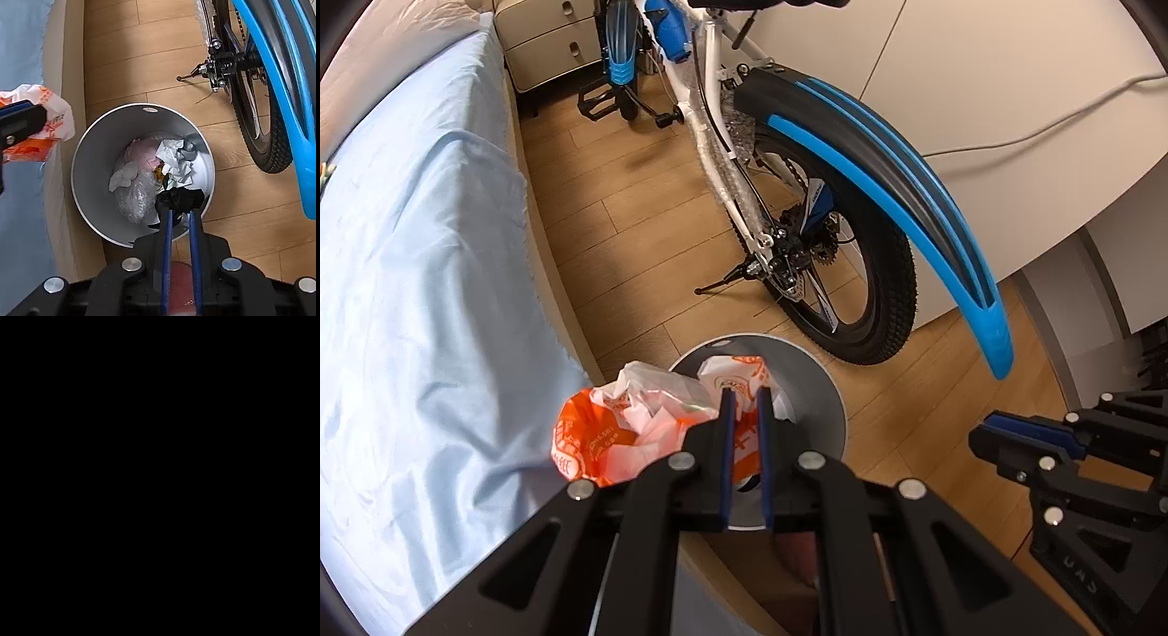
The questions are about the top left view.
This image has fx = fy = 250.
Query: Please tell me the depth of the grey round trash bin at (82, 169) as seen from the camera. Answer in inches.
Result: 16.2 in or so.
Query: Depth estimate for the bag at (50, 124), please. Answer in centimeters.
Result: 15.9 cm from the camera.
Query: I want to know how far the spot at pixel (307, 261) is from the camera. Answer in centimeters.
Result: Estimated at 55.9 cm.
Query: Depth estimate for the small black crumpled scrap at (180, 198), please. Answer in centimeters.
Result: The depth is 56.3 cm.
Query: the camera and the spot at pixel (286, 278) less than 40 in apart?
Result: yep
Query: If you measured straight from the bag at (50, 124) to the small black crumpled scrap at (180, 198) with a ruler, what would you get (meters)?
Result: roughly 0.438 m
